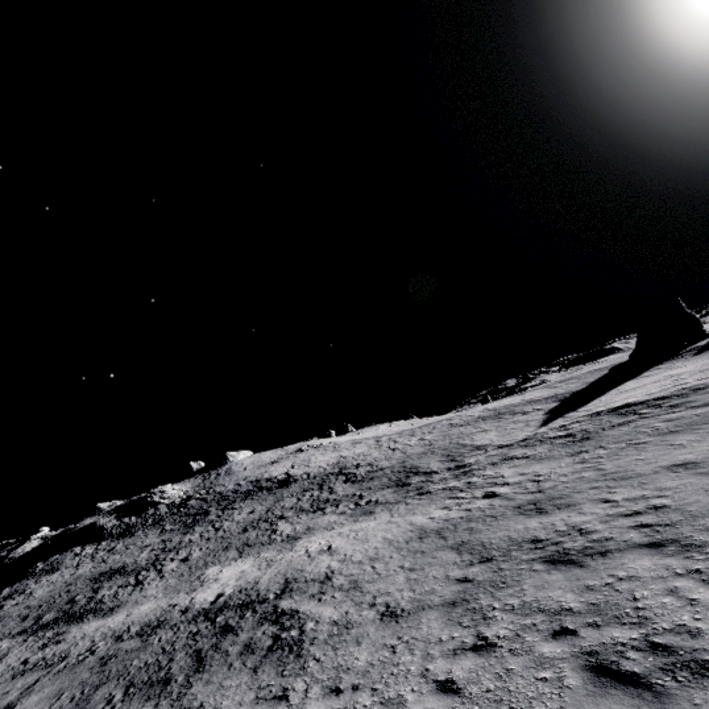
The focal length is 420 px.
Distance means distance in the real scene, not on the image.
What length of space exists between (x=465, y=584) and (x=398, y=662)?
115 inches

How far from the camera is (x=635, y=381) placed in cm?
3471

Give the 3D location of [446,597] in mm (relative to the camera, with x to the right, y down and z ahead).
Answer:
(2086, 5643, 9518)

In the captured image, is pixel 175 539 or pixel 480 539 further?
pixel 175 539

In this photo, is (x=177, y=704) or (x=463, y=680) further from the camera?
(x=177, y=704)

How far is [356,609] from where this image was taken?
10.8 metres

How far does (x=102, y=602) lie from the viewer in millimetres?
25266

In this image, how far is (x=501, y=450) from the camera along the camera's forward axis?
27064mm

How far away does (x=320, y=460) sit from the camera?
51938mm

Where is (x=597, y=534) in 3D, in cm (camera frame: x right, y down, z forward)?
(559, 422, 973)

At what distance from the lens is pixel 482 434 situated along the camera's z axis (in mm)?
36310

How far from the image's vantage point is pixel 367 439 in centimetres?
6091

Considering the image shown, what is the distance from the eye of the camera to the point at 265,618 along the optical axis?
41.3 feet

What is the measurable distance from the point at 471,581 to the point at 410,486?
1653 centimetres

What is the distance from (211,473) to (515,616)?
66.4 meters

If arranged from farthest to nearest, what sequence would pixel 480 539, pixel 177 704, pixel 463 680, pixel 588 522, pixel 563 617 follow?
pixel 480 539 → pixel 588 522 → pixel 177 704 → pixel 563 617 → pixel 463 680

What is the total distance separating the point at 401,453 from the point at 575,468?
2336 centimetres

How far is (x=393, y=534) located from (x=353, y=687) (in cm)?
983

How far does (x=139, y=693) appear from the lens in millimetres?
10730

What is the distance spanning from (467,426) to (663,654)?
38614 mm

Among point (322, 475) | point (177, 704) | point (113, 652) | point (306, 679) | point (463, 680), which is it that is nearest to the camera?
point (463, 680)

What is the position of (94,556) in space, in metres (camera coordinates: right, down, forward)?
(-26.66, 20.99, 41.57)

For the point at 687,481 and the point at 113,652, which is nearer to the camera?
the point at 687,481
